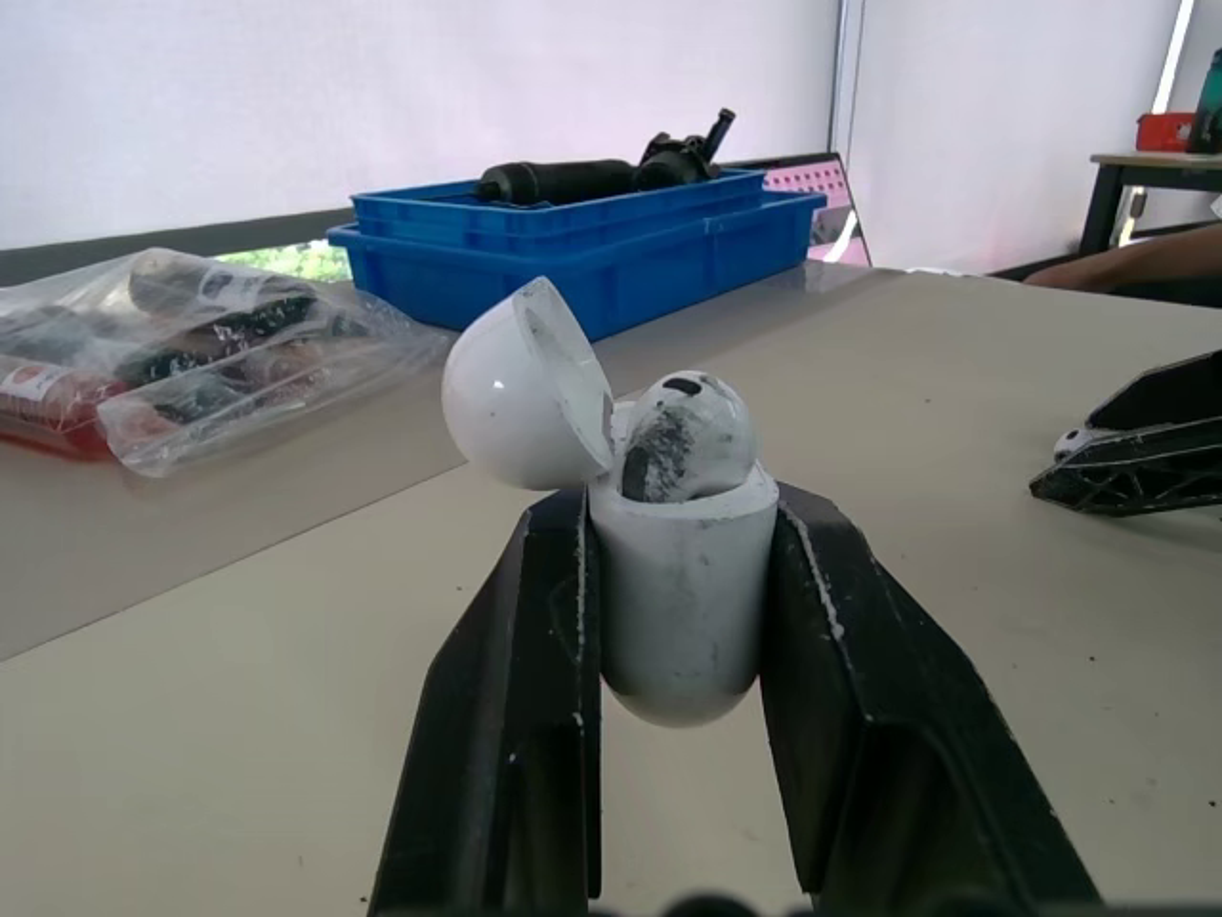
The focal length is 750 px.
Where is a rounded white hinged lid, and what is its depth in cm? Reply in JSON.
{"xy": [524, 383], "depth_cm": 7.1}
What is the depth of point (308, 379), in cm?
36.2
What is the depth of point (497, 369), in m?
0.071
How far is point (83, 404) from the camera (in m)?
0.316
